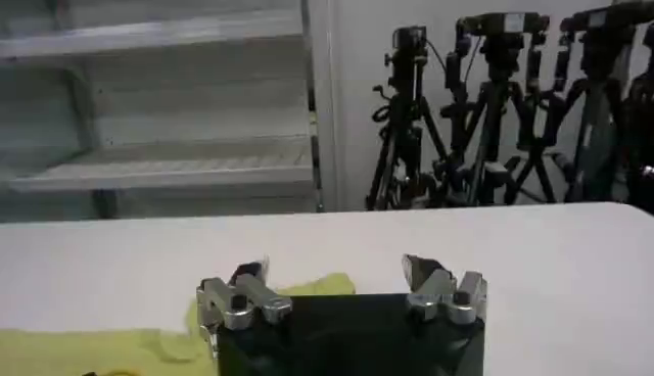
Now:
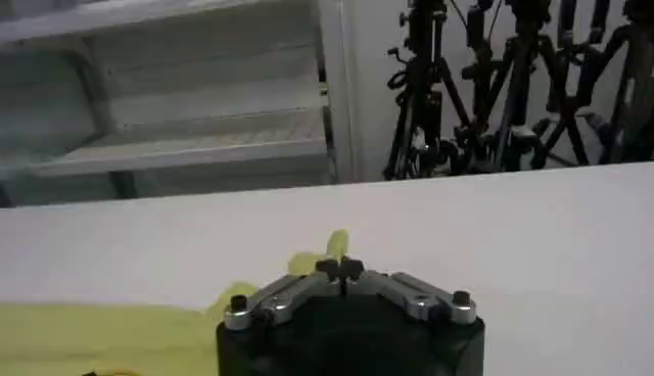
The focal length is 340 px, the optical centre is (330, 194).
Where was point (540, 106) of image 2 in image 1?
[511, 145]
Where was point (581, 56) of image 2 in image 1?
[547, 102]
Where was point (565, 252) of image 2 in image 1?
[526, 280]
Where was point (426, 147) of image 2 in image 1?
[407, 179]
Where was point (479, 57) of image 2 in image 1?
[456, 98]
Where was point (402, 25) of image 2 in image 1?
[386, 64]
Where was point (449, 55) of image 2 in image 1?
[429, 94]
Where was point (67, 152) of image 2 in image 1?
[50, 168]
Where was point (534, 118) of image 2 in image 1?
[506, 155]
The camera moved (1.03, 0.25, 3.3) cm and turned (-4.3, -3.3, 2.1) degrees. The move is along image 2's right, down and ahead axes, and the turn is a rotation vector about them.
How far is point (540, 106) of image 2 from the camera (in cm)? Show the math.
In image 1: (511, 145)
Lens distortion: small
Without the rotation = (511, 145) rotated by (4.3, 3.3, -2.1) degrees = (537, 109)
Shift in x = 537 - 540 = -3 px, too small to triangulate
Depth by eye ≈ 101.0 cm
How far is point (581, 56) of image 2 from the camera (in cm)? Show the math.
In image 1: (547, 102)
Lens distortion: small
Without the rotation = (547, 102) rotated by (4.3, 3.3, -2.1) degrees = (577, 61)
Shift in y = 61 - 56 = 5 px, too small to triangulate
Depth by eye ≈ 97.2 cm
